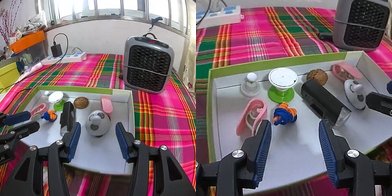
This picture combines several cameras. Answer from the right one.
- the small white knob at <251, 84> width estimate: 24 mm
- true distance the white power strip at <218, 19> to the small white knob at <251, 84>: 249 mm
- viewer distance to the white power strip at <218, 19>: 322 mm
